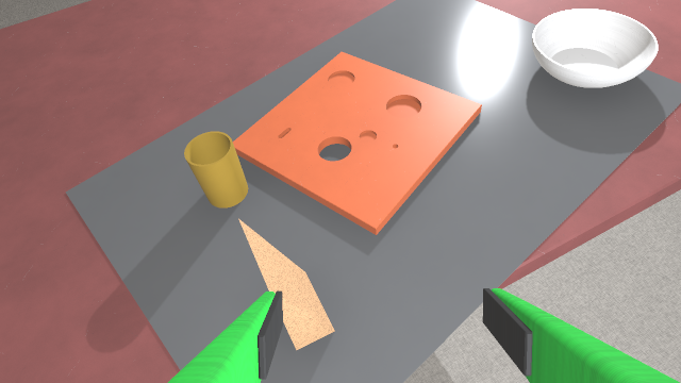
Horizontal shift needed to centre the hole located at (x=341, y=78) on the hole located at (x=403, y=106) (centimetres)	8.8
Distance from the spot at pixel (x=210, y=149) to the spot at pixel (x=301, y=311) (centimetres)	20.3
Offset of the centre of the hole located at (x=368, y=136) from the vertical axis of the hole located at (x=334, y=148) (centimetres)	3.8
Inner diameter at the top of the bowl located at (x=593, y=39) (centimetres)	11.9
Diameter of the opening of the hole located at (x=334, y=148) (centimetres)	3.5
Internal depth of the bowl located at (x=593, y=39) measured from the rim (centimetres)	3.5
